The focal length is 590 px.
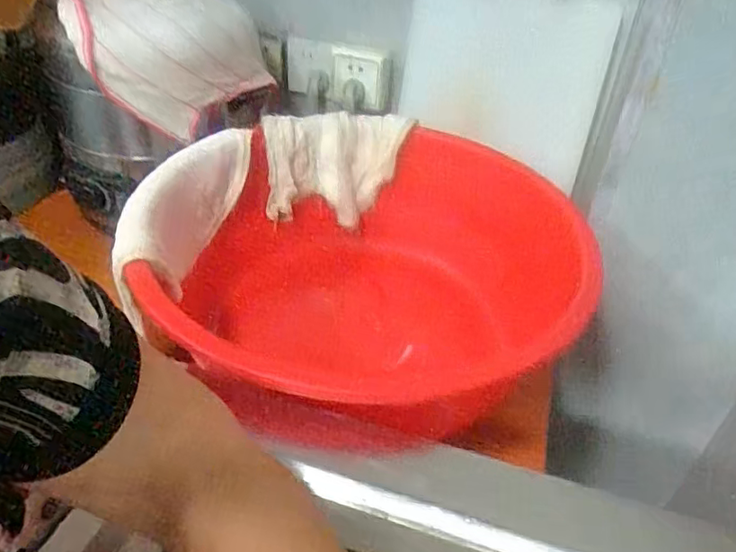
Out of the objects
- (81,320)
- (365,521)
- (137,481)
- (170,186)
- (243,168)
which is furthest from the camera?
(243,168)

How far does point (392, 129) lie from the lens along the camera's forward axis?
0.705 m

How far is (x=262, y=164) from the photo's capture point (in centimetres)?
71.1

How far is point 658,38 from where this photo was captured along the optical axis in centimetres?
60.7

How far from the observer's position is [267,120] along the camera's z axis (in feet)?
2.257

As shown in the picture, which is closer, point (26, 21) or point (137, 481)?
point (137, 481)

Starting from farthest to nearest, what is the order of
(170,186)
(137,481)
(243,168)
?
1. (243,168)
2. (170,186)
3. (137,481)

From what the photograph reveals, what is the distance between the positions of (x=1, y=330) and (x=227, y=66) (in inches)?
19.36

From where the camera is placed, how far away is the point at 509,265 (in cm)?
76.8

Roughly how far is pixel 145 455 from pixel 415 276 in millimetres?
537

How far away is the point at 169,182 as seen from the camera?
61.7 centimetres

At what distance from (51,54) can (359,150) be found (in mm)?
356

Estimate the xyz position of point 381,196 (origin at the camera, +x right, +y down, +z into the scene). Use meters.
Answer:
(0.017, -0.101, 0.750)

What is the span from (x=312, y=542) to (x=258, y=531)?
0.031 metres

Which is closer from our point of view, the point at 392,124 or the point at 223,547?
the point at 223,547

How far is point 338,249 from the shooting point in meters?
0.771

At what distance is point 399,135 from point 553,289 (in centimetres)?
27.9

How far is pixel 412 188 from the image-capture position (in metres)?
0.743

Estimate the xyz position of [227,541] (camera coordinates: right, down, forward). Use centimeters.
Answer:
(-7.1, 13.4, 30.1)

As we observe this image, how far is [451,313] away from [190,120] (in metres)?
0.416

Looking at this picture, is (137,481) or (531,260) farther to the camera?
(531,260)

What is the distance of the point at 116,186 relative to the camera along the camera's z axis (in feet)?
2.354

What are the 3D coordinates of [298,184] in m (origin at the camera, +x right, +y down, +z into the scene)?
(-0.085, -0.113, 0.731)
